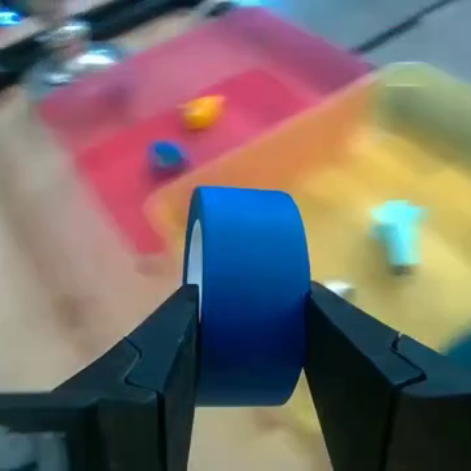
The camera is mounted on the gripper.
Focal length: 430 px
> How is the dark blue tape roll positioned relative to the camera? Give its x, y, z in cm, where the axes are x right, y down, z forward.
(0.7, 0.5, 9.9)
